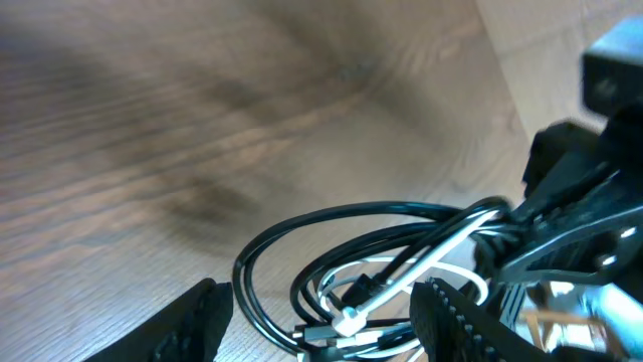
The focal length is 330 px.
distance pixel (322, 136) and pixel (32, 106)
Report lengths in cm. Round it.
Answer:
Around 25 centimetres
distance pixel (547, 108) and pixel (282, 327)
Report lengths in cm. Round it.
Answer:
Around 78 centimetres
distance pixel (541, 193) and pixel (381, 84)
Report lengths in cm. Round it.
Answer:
Around 32 centimetres
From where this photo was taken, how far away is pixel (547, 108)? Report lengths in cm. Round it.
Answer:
Around 75 centimetres
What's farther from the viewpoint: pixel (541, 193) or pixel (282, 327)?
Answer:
Pixel (282, 327)
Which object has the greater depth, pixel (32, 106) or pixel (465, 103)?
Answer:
Pixel (465, 103)
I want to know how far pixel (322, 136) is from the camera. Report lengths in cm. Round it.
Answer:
Around 37 centimetres
